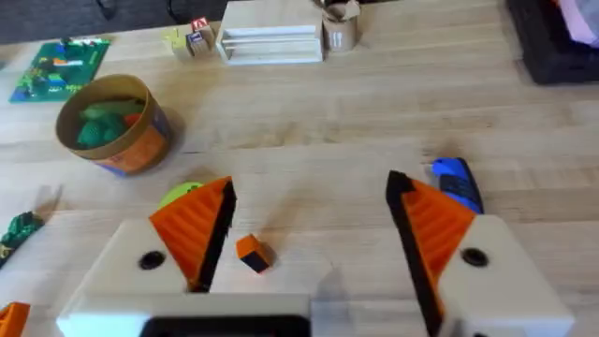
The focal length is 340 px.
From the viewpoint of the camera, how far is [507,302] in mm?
97

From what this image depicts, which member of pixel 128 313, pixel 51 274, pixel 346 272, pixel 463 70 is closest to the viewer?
pixel 128 313

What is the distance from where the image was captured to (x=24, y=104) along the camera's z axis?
0.669 m

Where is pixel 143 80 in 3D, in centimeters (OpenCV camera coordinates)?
(-30.7, -16.1, 65.8)

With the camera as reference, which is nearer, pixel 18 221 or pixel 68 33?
pixel 18 221

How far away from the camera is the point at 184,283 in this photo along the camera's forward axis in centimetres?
10.7

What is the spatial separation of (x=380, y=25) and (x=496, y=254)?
0.601m

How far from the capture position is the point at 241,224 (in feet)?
1.588

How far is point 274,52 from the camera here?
0.625 meters

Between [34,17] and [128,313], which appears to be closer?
[128,313]

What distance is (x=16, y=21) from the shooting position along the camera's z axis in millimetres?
2405

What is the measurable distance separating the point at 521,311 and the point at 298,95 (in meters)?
0.520

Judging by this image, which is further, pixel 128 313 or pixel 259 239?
pixel 259 239

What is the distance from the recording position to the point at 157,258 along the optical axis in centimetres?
11.9

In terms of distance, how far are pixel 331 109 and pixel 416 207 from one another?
1.392 ft

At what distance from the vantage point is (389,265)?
0.430 metres

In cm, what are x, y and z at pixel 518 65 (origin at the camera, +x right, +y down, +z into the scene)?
(34.7, -16.0, 55.3)

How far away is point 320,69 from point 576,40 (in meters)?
0.372

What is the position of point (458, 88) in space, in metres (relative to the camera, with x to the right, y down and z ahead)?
(0.247, -0.120, 0.547)

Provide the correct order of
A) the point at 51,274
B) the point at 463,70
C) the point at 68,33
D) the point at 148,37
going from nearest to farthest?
the point at 51,274 < the point at 463,70 < the point at 148,37 < the point at 68,33

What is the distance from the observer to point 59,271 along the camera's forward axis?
0.486m

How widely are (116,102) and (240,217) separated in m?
0.274

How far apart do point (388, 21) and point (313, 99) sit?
22.2 cm
